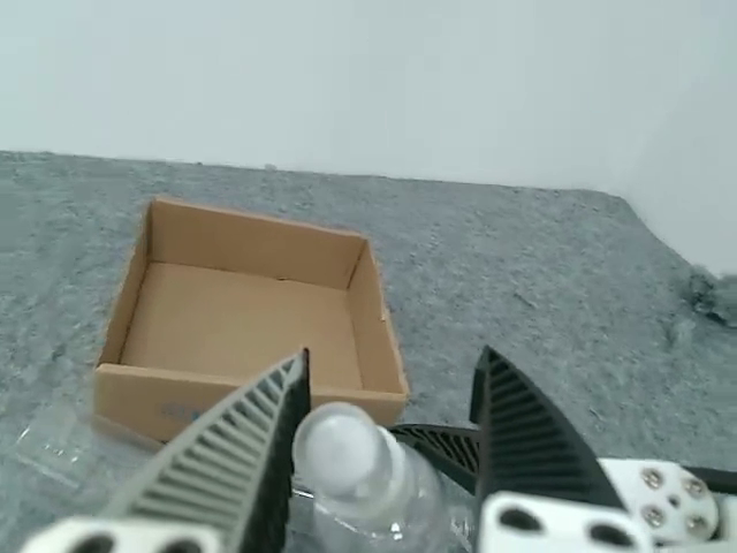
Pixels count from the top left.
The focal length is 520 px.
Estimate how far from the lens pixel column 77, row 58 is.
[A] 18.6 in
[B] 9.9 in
A
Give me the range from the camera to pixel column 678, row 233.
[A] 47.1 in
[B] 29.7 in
B
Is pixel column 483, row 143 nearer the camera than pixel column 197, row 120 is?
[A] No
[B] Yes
A
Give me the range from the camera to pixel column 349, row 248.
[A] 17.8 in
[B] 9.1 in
A
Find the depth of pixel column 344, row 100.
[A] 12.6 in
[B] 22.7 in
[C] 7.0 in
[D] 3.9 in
B
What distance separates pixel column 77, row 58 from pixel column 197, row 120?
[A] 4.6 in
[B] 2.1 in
A
